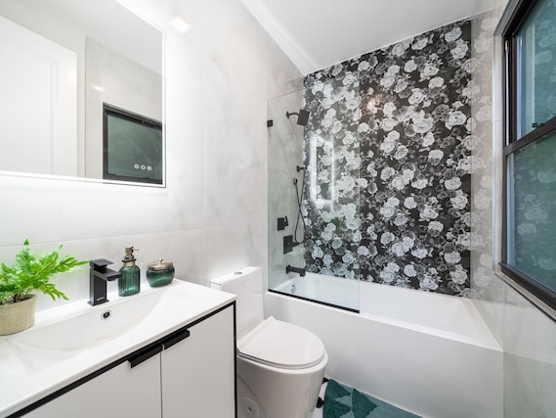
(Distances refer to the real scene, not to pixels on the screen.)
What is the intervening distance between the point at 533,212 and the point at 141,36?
2.05 m

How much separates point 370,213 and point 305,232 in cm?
69

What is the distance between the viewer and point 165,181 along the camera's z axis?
1.25 meters

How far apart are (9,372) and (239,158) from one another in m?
1.41

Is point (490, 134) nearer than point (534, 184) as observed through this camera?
No

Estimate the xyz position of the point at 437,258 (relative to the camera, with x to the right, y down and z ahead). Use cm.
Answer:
(142, 44, 198)

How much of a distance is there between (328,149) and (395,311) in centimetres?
164

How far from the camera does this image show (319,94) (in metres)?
2.19

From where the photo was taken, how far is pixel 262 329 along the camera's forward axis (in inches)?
60.5

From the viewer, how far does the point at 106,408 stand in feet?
2.01

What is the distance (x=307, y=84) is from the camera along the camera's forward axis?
256 cm

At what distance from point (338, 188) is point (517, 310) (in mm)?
1363

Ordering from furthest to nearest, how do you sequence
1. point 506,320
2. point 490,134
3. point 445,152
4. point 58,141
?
point 445,152, point 490,134, point 506,320, point 58,141

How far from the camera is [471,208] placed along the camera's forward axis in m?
1.83

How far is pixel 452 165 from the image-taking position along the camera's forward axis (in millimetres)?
1913

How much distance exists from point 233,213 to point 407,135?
174 cm

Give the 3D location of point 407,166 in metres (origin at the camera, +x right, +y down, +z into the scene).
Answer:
(1.22, -0.39, 2.10)

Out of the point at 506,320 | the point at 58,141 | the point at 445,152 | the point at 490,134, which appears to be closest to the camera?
the point at 58,141

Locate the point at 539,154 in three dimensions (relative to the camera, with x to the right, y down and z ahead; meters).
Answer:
(1.15, -0.24, 0.95)

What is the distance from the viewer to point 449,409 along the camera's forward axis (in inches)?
51.3

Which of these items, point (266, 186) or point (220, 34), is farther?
point (266, 186)

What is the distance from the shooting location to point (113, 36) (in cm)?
108

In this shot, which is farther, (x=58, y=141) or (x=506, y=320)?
(x=506, y=320)
